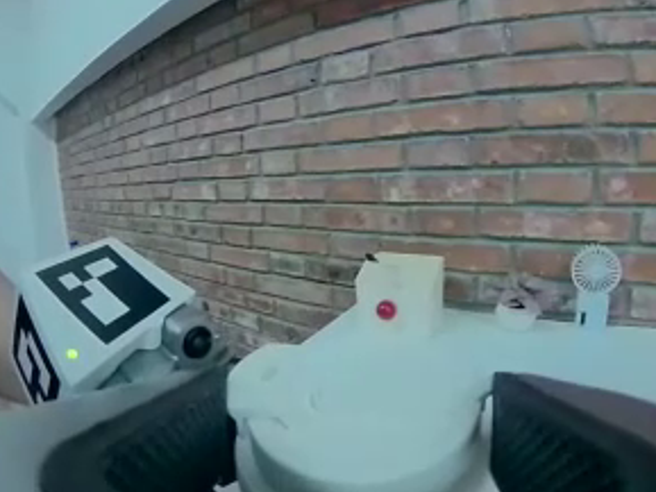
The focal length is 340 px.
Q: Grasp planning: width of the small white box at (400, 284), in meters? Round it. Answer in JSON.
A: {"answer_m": 0.13}
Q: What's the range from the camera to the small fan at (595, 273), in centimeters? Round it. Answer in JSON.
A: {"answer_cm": 42}
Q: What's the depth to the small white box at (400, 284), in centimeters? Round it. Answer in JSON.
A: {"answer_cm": 49}
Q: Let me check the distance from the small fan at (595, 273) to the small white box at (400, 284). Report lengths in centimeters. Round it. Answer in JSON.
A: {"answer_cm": 28}
